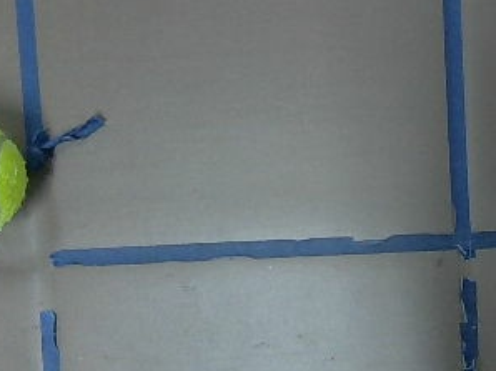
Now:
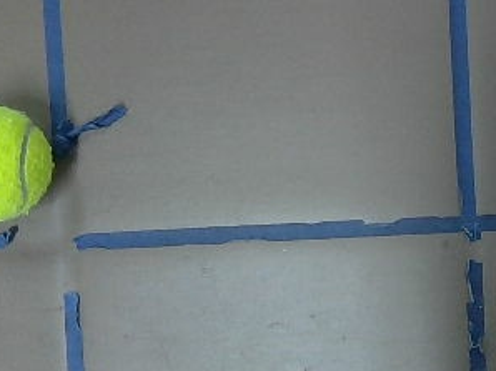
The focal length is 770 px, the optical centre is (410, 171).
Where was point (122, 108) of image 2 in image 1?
[100, 119]
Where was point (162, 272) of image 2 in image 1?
[142, 290]
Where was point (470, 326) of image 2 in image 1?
[463, 347]
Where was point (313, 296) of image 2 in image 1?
[301, 316]
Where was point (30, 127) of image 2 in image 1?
[2, 140]
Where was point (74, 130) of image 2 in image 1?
[49, 142]
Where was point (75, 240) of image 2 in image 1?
[51, 256]
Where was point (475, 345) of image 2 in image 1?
[468, 366]
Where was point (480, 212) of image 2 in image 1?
[474, 229]
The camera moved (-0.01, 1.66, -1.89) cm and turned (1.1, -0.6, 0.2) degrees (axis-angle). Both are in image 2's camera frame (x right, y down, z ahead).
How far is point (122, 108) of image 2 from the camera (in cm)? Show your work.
Match in image 1: (100, 119)
Lens distortion: small
Corrected for the turn = (100, 119) rotated by (-1.1, 0.6, -0.2) degrees = (110, 135)
Disparity in y = 135 - 108 = 27 px
Pixels from centre = 135 - 171 = -36 px
Depth = (focal length * move down - pixels from centre * move ahead) / disparity = (770 * 1.66 - (-36) * (-1.89)) / 27 = (1278.2 - 68.04) / 27 = 1210.16 / 27 = 44.8 cm
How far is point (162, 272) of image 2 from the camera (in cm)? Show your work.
Match in image 1: (142, 290)
Lens distortion: small
Corrected for the turn = (142, 290) rotated by (-1.1, 0.6, -0.2) degrees = (151, 306)
Disparity in y = 306 - 272 = 34 px
Pixels from centre = 306 - 171 = 135 px
Depth = (focal length * move down - pixels from centre * move ahead) / disparity = (770 * 1.66 - 135 * (-1.89)) / 34 = (1278.2 - (-255.15)) / 34 = 1533.35 / 34 = 45.1 cm
